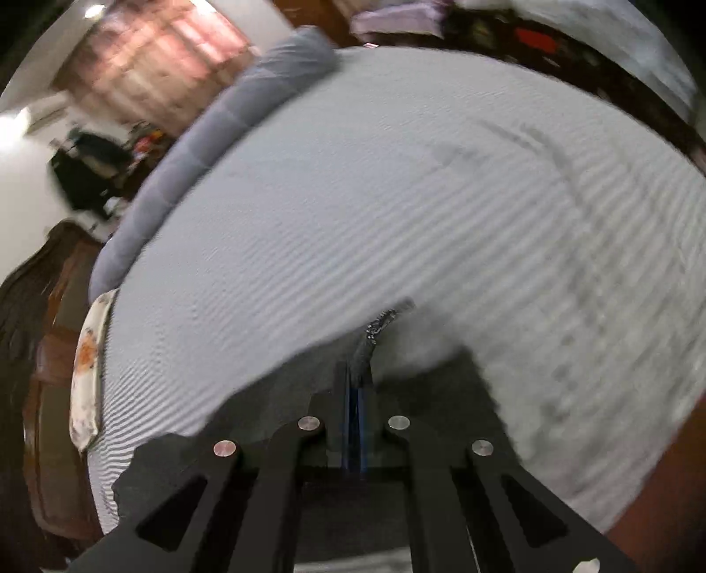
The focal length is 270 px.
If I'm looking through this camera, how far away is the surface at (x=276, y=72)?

The range from the camera to the surface at (x=276, y=72) is 62.5 centimeters.

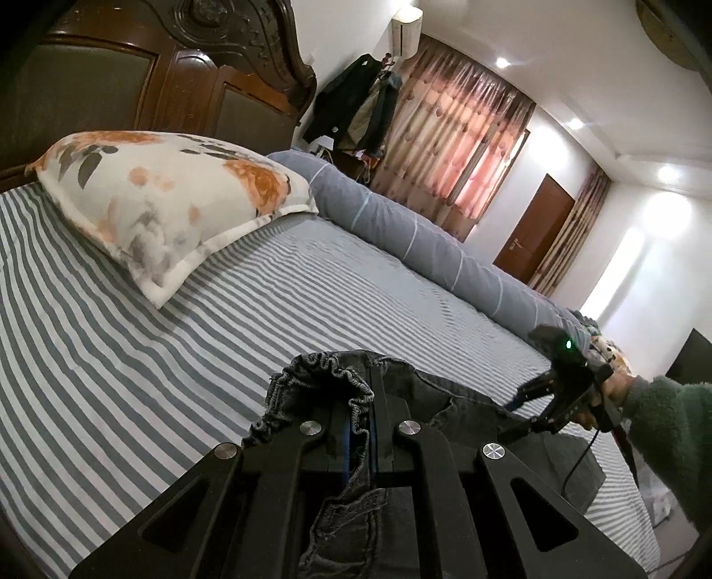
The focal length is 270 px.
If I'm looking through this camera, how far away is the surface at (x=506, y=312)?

The range from the camera to the surface at (x=506, y=312) is 88.5 centimeters.

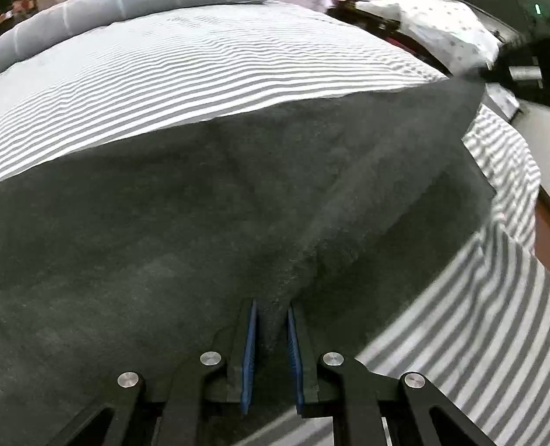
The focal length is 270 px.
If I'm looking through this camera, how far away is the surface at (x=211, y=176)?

The range from the camera to the surface at (x=211, y=176) is 19.0 centimeters.

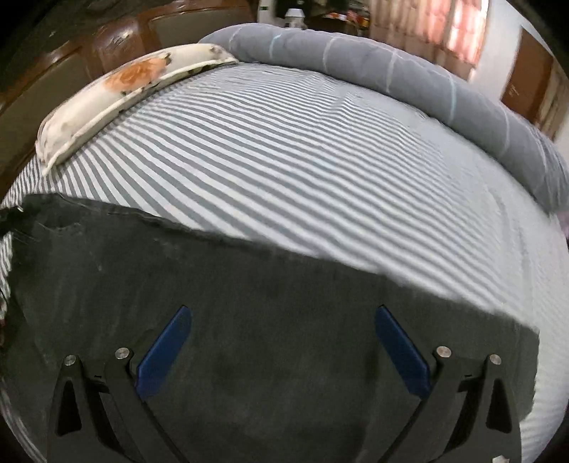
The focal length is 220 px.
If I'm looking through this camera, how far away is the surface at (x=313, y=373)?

The range from the camera to the surface at (x=313, y=373) is 13.8 centimeters.

